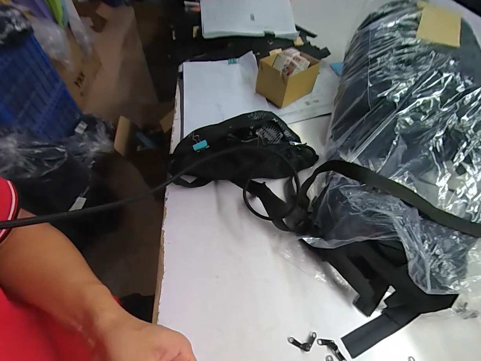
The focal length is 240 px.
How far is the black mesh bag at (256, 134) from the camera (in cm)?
46.8
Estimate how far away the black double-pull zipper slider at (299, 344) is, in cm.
31.8
